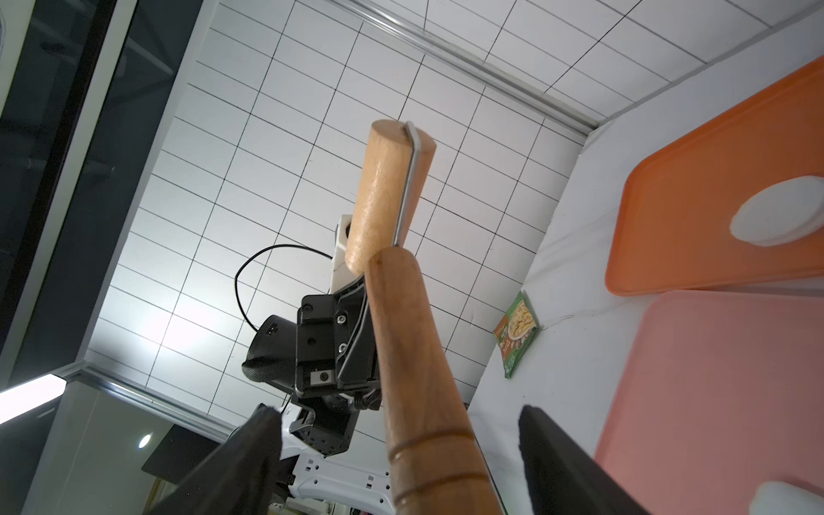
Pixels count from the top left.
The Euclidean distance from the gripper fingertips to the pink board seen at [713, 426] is 13.7 in.
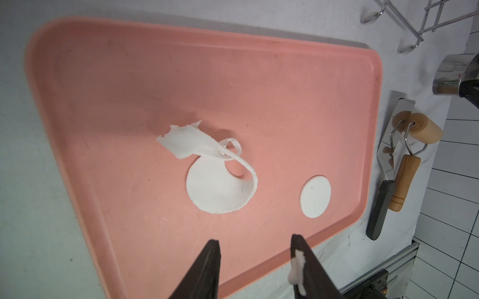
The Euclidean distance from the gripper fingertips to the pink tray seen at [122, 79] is 5.7 in.
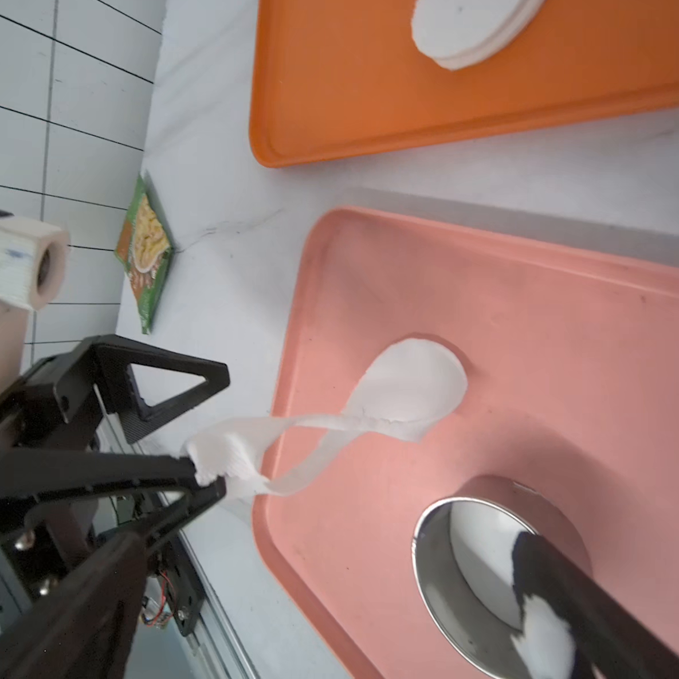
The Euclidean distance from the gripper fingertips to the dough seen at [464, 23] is 9.1 in.
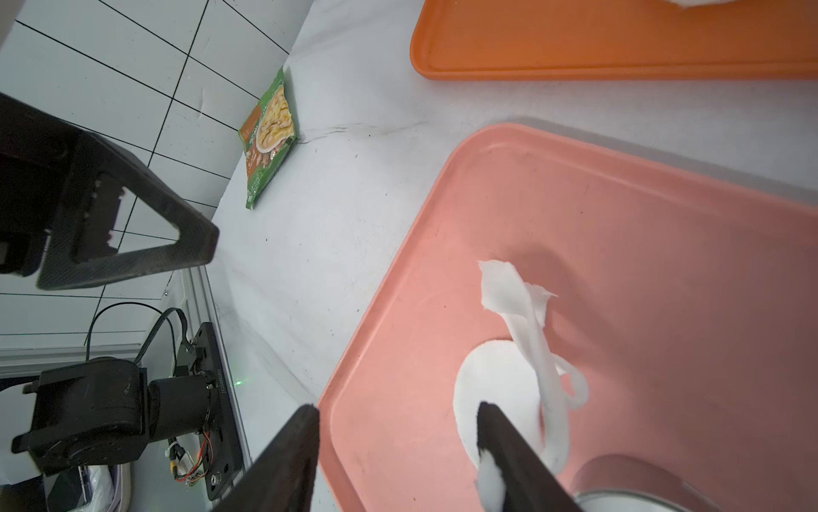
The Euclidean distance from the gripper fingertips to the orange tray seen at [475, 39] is 10.0 in.
